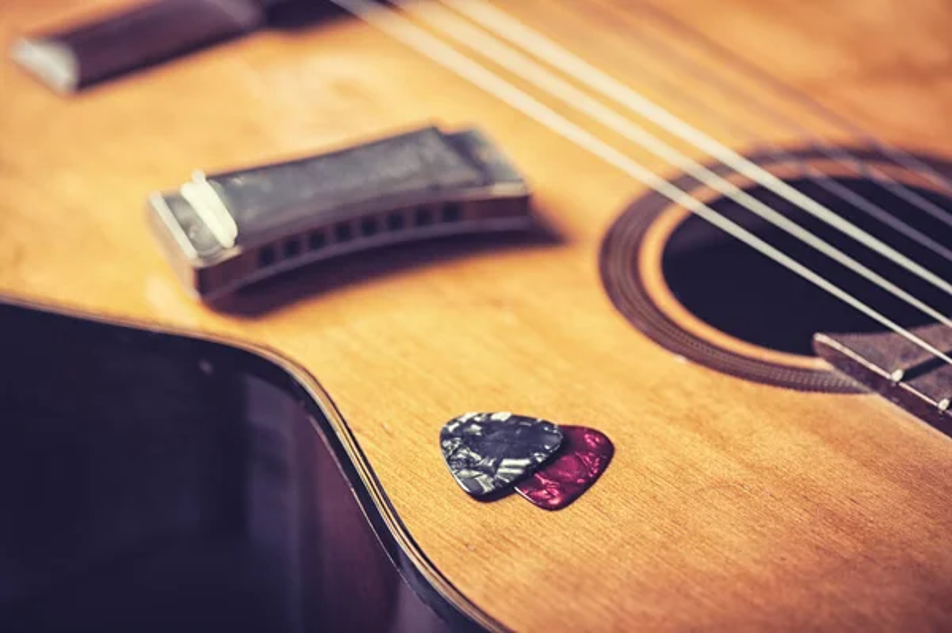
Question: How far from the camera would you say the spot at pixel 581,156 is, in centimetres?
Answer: 52.2

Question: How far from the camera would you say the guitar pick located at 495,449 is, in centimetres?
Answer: 41.1

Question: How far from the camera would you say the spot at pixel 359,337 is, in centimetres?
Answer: 45.0

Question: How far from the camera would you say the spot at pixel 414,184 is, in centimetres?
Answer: 47.3

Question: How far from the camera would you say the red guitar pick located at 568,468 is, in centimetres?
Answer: 40.9

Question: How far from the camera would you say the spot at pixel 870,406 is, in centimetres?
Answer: 43.0

